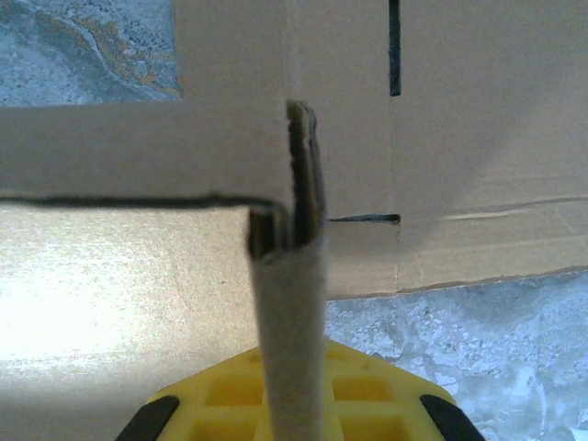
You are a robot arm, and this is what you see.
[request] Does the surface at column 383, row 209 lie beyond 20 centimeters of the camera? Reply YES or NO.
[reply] NO
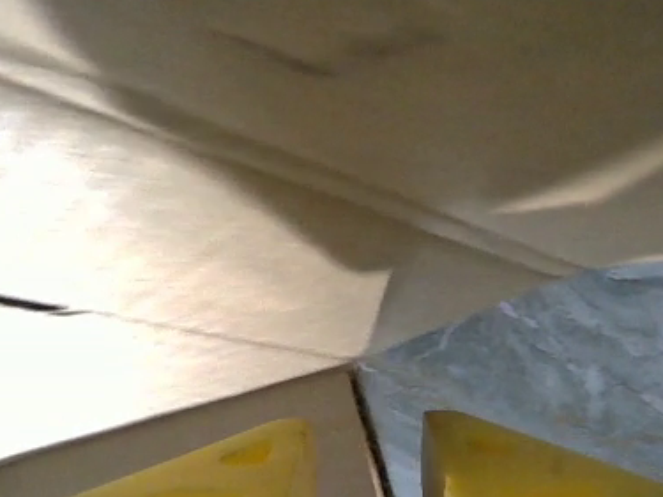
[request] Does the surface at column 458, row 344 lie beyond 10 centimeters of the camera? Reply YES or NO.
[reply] YES
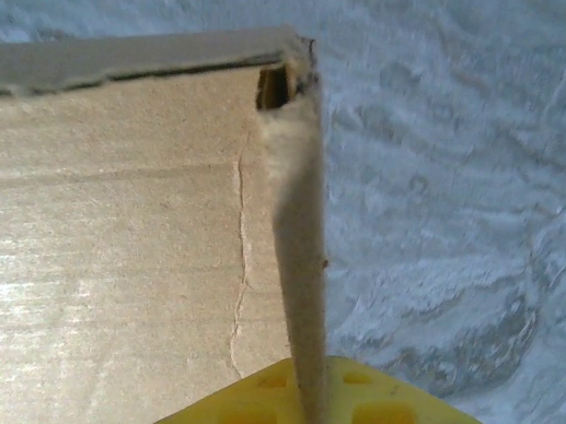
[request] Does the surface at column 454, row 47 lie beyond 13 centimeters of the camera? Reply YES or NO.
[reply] YES
